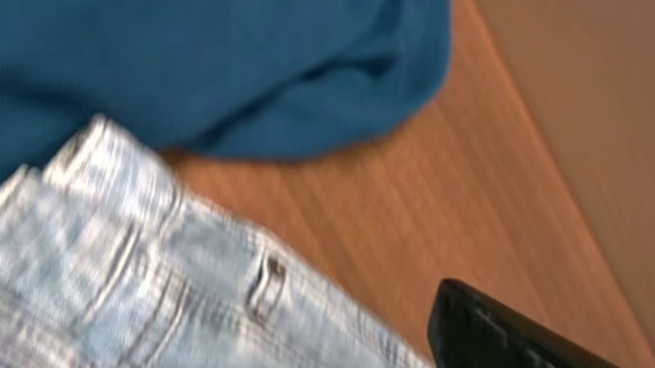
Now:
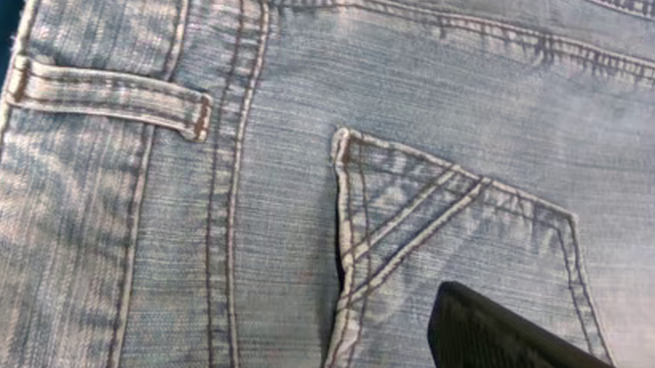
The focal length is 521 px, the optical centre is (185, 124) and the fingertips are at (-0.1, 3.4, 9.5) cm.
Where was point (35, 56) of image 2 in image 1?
out of view
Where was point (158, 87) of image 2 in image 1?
[56, 345]
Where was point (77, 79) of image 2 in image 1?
out of view
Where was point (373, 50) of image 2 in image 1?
out of view
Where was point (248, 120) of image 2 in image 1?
out of view
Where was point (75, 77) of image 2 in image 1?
out of view
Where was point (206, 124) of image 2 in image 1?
out of view
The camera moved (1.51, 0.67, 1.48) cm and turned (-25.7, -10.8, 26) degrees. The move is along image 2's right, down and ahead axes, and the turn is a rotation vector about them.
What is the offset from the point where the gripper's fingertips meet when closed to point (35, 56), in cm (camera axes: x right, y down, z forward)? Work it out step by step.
Match in image 1: out of view, so can't triangulate
Depth by eye: about 15.3 cm
Right of the camera = (x - centre x) * depth / focal length = (35 - 185) * 15.3 / 521 = -4.4 cm
Down from the camera = (y - centre y) * depth / focal length = (56 - 124) * 15.3 / 521 = -2.0 cm
From the fingertips = (right, down, depth) - fingertips = (-4.4, -2.0, 15.3) - (-0.1, 3.4, 9.5) = (-4.3, -5.4, 5.8) cm
Between the fingers? no
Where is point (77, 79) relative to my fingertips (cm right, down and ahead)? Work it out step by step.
Match in image 1: out of view, so can't triangulate
Depth by eye: about 15.3 cm
Right of the camera = (x - centre x) * depth / focal length = (77 - 185) * 15.3 / 521 = -3.2 cm
Down from the camera = (y - centre y) * depth / focal length = (79 - 124) * 15.3 / 521 = -1.3 cm
From the fingertips = (right, down, depth) - fingertips = (-3.2, -1.3, 15.3) - (-0.1, 3.4, 9.5) = (-3.1, -4.7, 5.8) cm
Between the fingers? no
